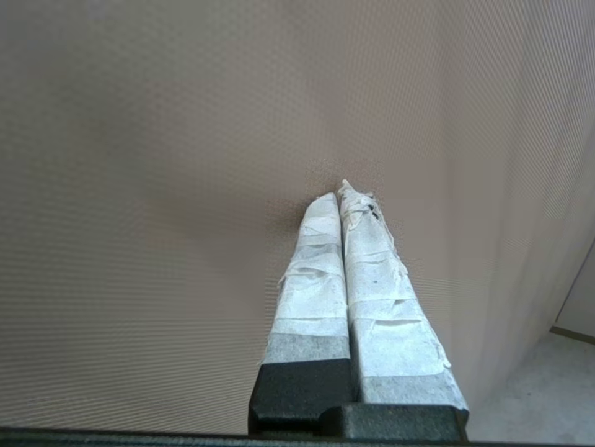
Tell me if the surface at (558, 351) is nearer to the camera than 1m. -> yes
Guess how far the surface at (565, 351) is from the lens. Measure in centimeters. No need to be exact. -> It's 74cm away.
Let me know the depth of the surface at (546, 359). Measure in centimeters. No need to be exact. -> That's 74cm.
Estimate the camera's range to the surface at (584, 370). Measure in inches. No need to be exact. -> 28in, roughly.
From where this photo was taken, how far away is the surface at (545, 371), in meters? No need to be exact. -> Close to 0.73m.
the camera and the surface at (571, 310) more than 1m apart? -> no
